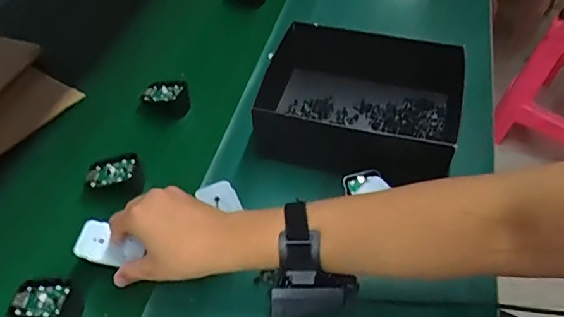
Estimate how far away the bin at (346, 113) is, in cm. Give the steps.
Edge pixels: (258, 89), (460, 120)
Real size ≈ 27.4 cm
Apparent size = √((460 − 258)² + (120 − 89)²) = 204 px
Focal length ≈ 480 px
Distance = focal length × real size / apparent size = 480 × 27.4 / 204 = 64.5 cm
